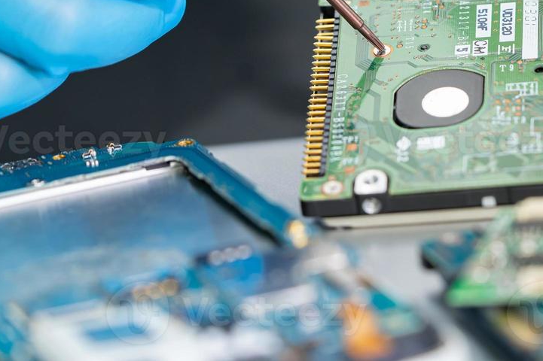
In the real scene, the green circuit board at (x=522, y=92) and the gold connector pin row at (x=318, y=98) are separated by 1.6 inches, point to point.
